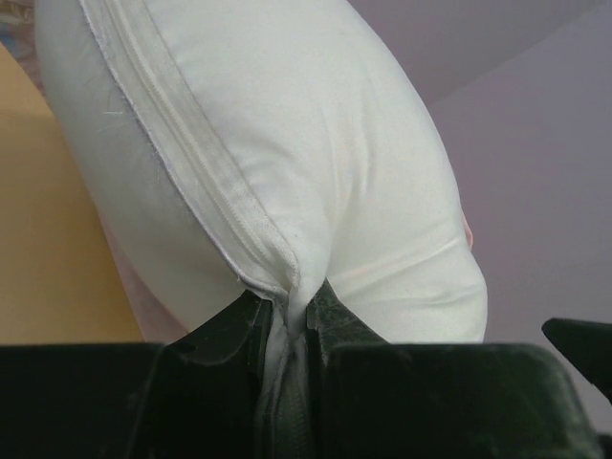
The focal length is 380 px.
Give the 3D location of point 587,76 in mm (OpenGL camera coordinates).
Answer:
(463, 262, -614)

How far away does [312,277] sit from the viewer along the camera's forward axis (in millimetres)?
109

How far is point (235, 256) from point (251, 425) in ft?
0.153

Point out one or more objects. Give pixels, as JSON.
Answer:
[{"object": "pillow", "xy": [316, 143]}]

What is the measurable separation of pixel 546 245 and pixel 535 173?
13.0 centimetres

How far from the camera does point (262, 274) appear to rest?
0.106 m

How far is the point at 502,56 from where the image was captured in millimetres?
687

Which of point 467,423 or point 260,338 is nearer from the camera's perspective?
point 467,423

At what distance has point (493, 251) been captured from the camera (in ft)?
2.352

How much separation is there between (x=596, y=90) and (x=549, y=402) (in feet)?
2.536

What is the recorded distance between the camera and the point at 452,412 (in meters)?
0.030

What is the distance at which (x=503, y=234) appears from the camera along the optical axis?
27.74 inches

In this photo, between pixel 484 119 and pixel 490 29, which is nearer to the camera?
pixel 490 29

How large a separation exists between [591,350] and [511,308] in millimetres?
483

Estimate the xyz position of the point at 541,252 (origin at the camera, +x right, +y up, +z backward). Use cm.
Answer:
(41.5, -3.2, -66.1)

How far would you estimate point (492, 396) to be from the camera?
3.1cm

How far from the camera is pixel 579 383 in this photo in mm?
610

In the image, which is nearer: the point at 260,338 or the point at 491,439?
the point at 491,439
